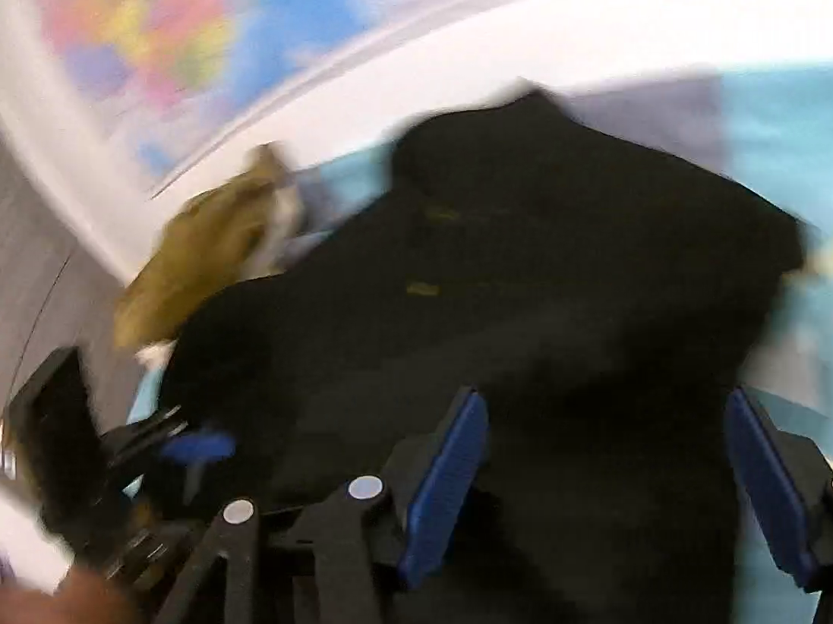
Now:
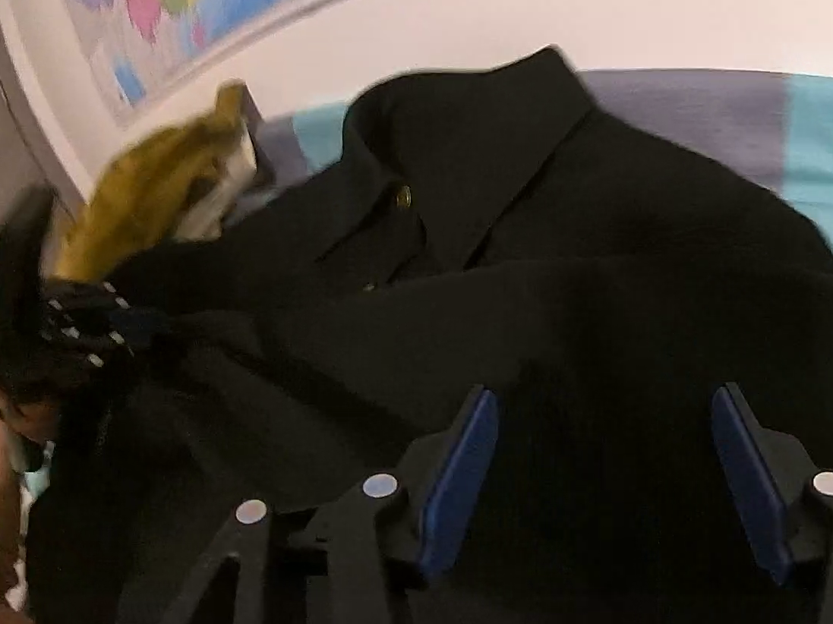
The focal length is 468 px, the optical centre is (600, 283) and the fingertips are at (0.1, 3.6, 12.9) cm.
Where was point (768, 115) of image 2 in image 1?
[711, 103]
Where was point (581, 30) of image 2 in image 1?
[549, 62]
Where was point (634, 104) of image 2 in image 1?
[604, 112]
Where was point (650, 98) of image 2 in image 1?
[616, 105]
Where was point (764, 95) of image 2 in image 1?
[704, 87]
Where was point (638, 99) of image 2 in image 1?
[607, 108]
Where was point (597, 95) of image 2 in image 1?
[574, 111]
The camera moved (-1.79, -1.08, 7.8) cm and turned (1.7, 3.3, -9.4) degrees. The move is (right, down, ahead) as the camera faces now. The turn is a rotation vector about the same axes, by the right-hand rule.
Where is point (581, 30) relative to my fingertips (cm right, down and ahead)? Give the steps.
Same point in image 1: (549, 62)
Lens distortion: too large to triangulate
Depth by eye: about 26.2 cm
Right of the camera: about -1.2 cm
Down from the camera: about -15.8 cm
Offset = (right, down, depth) - fingertips = (-1.2, -15.8, 26.2) - (0.1, 3.6, 12.9) = (-1.3, -19.4, 13.3) cm
Would closing now pinch that exact spot? no
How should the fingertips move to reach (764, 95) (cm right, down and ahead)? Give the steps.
Same point in image 1: (704, 87)
Lens distortion: too large to triangulate
Depth by eye: about 24.8 cm
Right of the camera: about 9.7 cm
Down from the camera: about -11.1 cm
Offset = (right, down, depth) - fingertips = (9.7, -11.1, 24.8) - (0.1, 3.6, 12.9) = (9.6, -14.7, 11.9) cm
Would closing now pinch that exact spot? no
